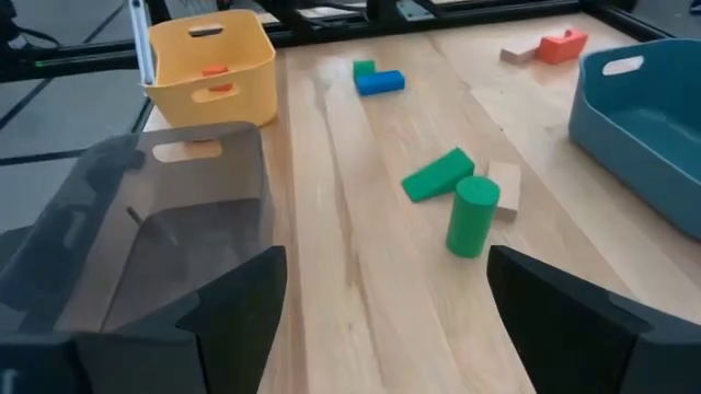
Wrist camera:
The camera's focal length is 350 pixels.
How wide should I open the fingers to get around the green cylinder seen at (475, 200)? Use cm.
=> 2.8 cm
